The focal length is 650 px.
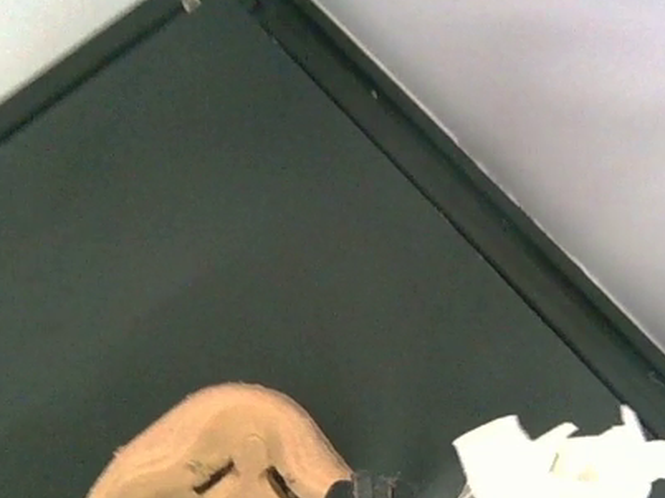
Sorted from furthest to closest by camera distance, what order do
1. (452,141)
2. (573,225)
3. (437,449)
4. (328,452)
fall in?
(452,141)
(573,225)
(437,449)
(328,452)

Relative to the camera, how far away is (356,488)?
87mm

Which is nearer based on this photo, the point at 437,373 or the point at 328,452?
the point at 328,452

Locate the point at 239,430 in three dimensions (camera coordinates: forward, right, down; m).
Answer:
(0.290, -0.042, 0.083)

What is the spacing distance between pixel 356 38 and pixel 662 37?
254 millimetres

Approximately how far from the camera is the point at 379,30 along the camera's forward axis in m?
0.422

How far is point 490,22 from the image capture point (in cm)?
31.9

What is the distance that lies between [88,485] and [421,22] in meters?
0.313

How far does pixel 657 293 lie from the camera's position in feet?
1.142

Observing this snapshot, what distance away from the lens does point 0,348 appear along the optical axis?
366 mm

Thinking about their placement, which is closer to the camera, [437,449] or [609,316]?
[437,449]

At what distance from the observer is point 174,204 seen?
0.386 meters

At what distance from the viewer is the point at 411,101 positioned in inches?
17.50

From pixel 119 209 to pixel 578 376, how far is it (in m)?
0.277

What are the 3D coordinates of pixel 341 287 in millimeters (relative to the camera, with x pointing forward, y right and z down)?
(364, 5, 22)

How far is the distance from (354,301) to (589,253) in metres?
0.145

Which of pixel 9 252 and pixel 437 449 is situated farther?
pixel 9 252

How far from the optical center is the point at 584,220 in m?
0.364

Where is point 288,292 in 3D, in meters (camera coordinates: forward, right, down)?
(0.365, -0.024, 0.025)

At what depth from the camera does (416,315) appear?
0.357 meters

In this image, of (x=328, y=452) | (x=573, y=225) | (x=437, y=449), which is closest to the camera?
(x=328, y=452)

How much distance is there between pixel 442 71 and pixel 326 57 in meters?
0.093

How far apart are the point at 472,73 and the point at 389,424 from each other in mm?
197
